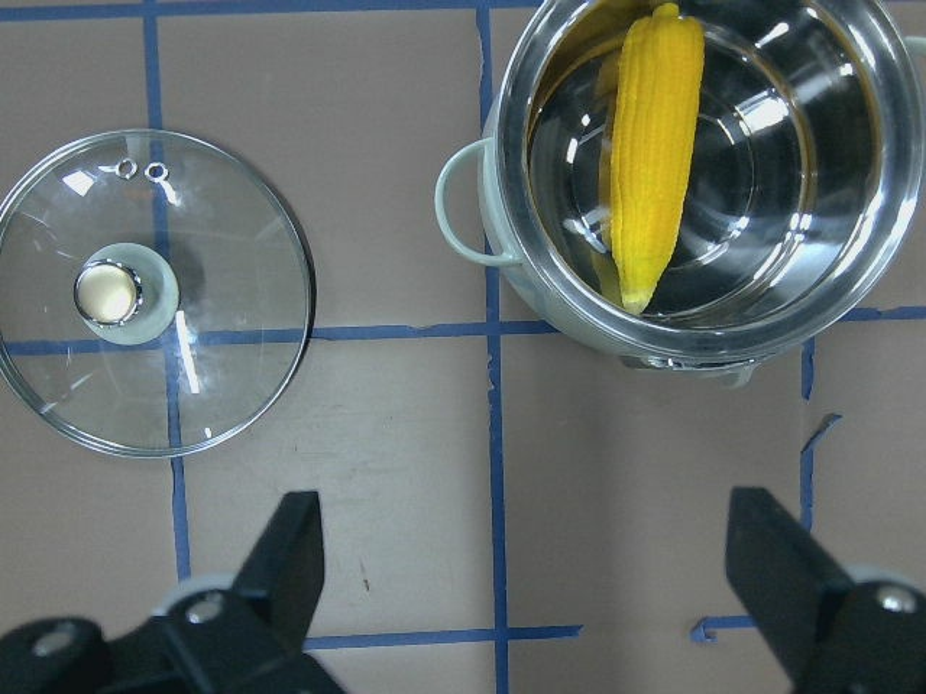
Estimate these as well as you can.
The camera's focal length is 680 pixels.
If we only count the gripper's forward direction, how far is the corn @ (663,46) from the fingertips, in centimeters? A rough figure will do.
28
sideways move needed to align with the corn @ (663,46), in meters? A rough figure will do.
right 0.09
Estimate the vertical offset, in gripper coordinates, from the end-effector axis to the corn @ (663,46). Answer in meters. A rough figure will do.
up 0.16
